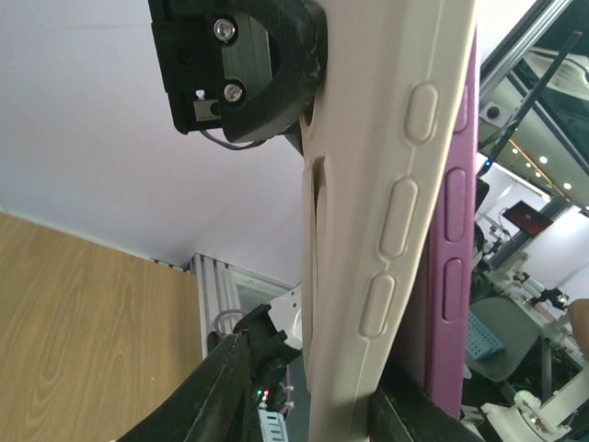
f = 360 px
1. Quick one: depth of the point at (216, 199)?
Approx. 70.2 centimetres
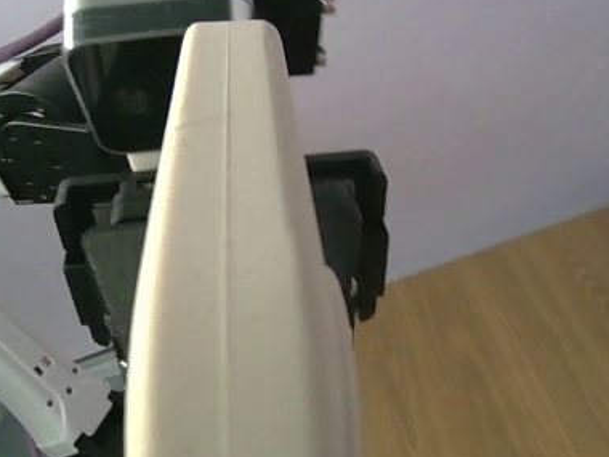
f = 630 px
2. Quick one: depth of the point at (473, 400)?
Approx. 56.8 centimetres
